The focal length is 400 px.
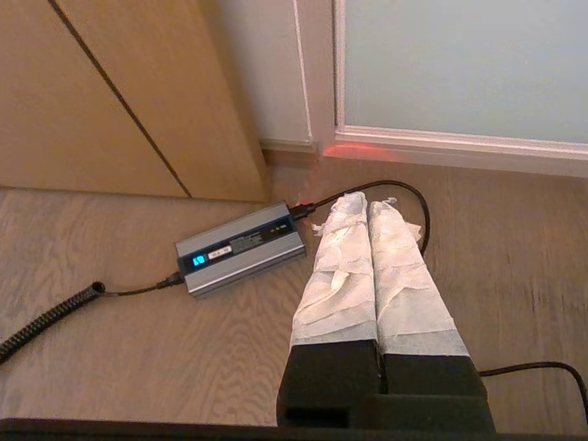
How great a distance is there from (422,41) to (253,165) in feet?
1.081

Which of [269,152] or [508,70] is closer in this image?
[508,70]

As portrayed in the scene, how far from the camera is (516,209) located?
2.518ft

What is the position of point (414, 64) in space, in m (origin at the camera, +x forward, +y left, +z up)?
(0.633, -0.194, 0.253)

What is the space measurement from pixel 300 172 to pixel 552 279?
20.93 inches

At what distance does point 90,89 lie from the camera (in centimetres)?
55.7

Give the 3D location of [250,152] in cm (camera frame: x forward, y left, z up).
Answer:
(65.3, 7.0, 11.1)

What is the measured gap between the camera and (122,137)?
65.3 centimetres

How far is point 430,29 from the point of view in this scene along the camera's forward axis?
0.574 meters

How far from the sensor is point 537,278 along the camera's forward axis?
0.705m

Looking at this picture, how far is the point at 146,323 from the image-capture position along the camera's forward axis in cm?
74.4

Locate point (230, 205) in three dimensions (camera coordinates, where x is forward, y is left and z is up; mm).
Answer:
(829, 129, 31)

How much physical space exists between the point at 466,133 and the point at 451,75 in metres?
0.164

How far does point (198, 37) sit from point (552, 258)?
0.707 metres

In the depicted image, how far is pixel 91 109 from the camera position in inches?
23.44

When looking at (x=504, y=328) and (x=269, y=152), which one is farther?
(x=269, y=152)

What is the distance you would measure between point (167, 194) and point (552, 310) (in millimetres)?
759

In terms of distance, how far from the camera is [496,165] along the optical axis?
801 mm

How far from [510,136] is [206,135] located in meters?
0.573

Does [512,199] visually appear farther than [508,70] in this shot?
Yes

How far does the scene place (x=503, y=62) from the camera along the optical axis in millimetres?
603
